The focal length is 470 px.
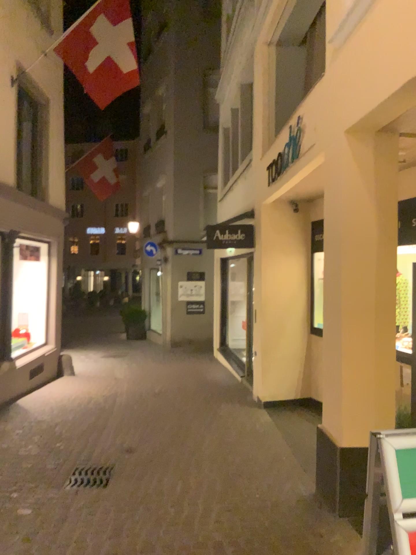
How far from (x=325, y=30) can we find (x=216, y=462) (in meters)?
3.85

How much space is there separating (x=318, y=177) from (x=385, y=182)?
857mm

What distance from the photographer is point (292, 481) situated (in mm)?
3865

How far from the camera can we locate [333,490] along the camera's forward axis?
134 inches

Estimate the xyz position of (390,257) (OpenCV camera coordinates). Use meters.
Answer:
(1.28, -0.09, 3.26)

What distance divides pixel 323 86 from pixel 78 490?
383 centimetres

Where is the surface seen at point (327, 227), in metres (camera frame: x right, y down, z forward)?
(0.86, -0.31, 3.33)

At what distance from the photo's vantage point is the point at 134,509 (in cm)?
342

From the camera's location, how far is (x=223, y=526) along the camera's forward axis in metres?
3.09

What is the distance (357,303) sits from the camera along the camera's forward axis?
329cm

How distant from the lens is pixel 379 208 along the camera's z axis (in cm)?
326

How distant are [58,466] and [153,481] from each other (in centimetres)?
103

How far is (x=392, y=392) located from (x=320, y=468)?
2.75ft

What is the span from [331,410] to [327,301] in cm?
81

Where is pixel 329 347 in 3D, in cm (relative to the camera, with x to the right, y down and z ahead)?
(90, 55, 341)

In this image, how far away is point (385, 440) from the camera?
1207 mm

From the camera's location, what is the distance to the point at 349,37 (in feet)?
10.3

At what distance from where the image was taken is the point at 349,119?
119 inches
